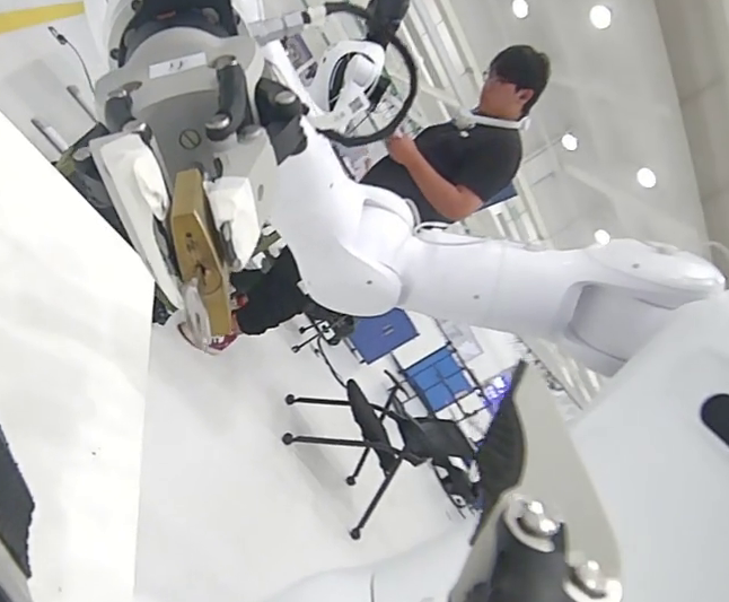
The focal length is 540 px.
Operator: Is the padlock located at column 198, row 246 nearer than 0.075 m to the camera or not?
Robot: no
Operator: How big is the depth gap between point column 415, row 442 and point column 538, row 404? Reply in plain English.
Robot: By about 2.86 m.
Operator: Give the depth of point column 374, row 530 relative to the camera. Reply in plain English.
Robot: I'd estimate 3.13 m.
